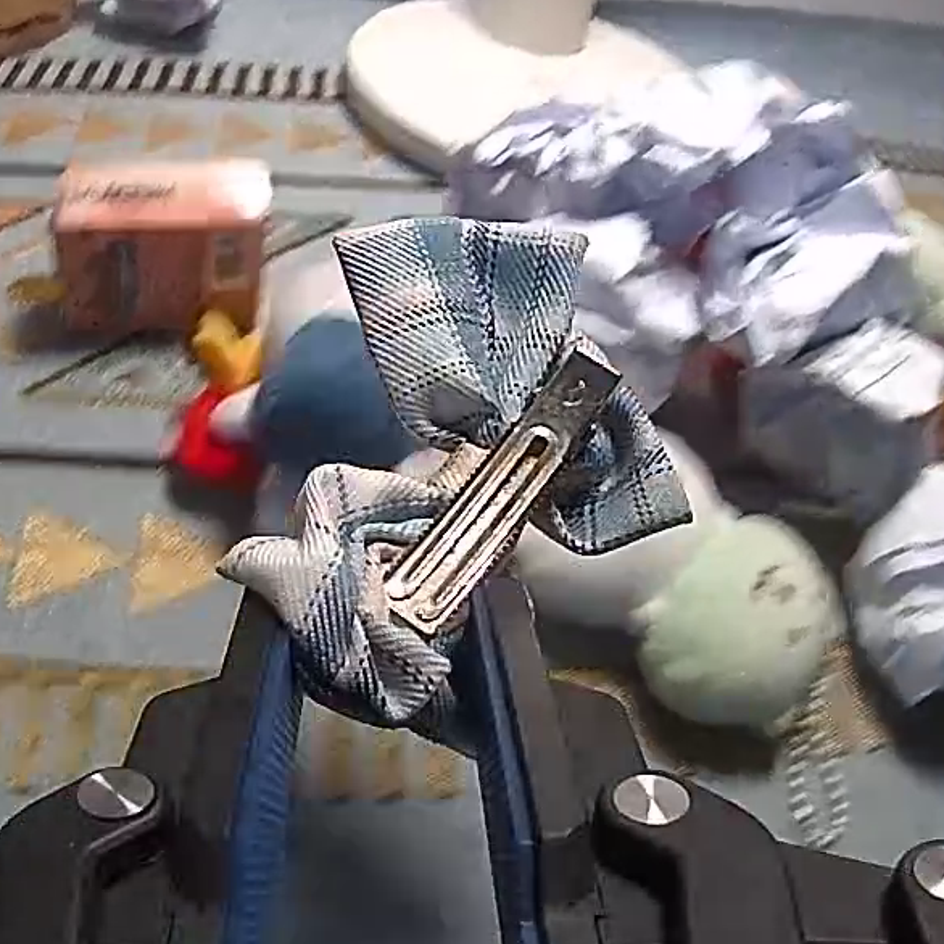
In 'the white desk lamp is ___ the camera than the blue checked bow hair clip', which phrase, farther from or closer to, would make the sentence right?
farther from
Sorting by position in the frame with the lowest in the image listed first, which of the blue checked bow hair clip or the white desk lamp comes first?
the blue checked bow hair clip
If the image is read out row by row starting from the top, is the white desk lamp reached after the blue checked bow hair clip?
no
